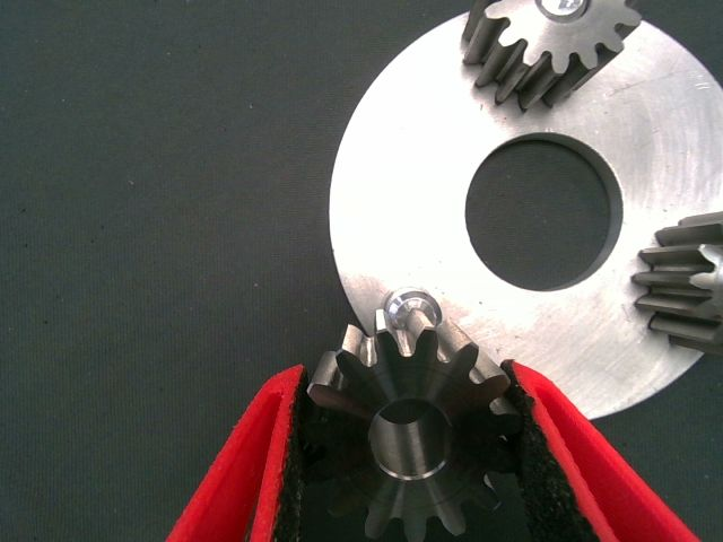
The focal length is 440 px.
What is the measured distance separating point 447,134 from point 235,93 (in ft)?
0.235

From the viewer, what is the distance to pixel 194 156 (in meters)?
0.145

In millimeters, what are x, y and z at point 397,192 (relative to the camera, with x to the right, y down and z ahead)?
(10, -27, 138)

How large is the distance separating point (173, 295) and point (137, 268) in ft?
0.050

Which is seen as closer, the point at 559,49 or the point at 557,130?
the point at 559,49

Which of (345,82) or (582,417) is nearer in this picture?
(582,417)

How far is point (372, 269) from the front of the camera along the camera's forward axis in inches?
5.46

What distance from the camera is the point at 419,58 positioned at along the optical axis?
0.448 feet

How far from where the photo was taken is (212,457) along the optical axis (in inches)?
5.77

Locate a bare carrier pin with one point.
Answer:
[409, 307]

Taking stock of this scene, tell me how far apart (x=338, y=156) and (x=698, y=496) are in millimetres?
166

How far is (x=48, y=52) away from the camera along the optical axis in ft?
0.475

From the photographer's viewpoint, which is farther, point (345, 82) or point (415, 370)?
point (345, 82)

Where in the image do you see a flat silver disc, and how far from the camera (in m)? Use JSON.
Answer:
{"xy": [452, 226], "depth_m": 0.138}

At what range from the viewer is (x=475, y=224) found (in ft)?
0.473

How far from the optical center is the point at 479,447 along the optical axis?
8.2 cm

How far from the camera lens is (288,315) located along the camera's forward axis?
145 mm

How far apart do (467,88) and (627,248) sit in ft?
0.237

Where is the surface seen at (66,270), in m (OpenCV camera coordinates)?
(-0.101, -0.003, 0.146)
